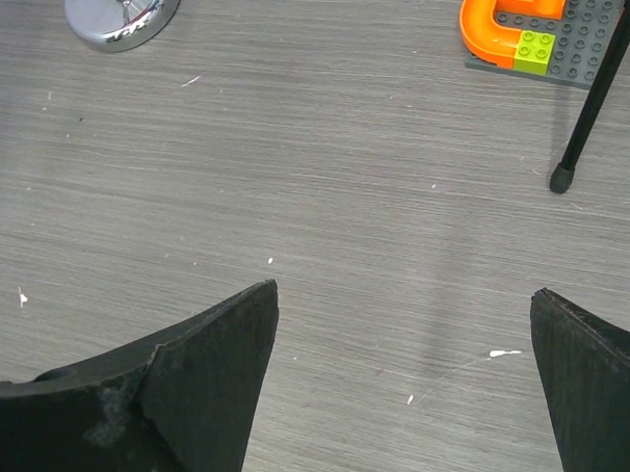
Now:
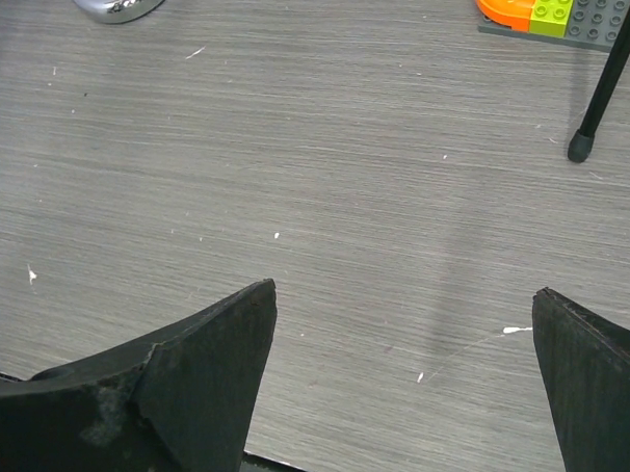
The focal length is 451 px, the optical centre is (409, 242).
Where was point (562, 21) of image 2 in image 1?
[544, 60]
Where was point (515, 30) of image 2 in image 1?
[499, 67]
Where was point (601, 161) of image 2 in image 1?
[581, 192]
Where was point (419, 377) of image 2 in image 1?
[409, 400]
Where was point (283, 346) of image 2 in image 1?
[276, 370]
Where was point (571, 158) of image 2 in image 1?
[553, 189]
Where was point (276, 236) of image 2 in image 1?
[269, 261]
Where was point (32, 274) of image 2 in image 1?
[23, 298]
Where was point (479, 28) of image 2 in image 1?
[466, 64]
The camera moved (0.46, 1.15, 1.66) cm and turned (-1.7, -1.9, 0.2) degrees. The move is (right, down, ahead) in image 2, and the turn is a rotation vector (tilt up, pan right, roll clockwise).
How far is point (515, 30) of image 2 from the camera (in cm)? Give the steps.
Same point in image 1: (499, 67)
Lens distortion: small
With the camera's turn undone = (499, 67) rotated by (1.7, 1.9, -0.2) degrees = (515, 50)
Shift in y = 50 - 30 = 20 px
Pixels from centre = 50 - 242 = -192 px
Depth = (focal length · move down - pixels from centre · move ahead) / shift = (451 · 1.15 - (-192) · 1.66) / 20 = (518.65 - (-318.72)) / 20 = 837.37 / 20 = 41.9 cm
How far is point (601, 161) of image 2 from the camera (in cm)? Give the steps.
Same point in image 1: (581, 192)
Lens distortion: small
With the camera's turn undone = (581, 192) rotated by (1.7, 1.9, -0.2) degrees = (599, 177)
Shift in y = 177 - 161 = 16 px
Pixels from centre = 177 - 242 = -65 px
Depth = (focal length · move down - pixels from centre · move ahead) / shift = (451 · 1.15 - (-65) · 1.66) / 16 = (518.65 - (-107.9)) / 16 = 626.55 / 16 = 39.2 cm
